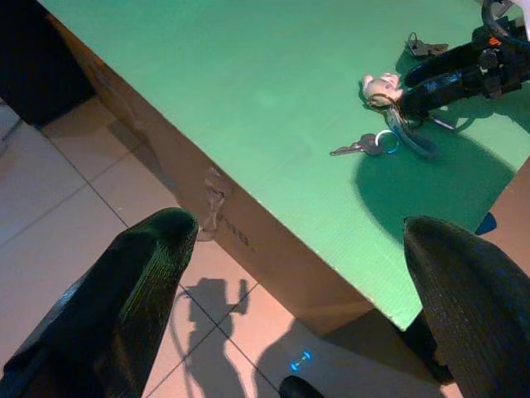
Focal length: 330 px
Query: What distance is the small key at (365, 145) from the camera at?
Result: 0.326m
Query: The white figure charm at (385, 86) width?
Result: 0.036m
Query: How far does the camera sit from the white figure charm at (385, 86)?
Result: 0.337m
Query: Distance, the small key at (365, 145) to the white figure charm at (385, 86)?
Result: 0.068m
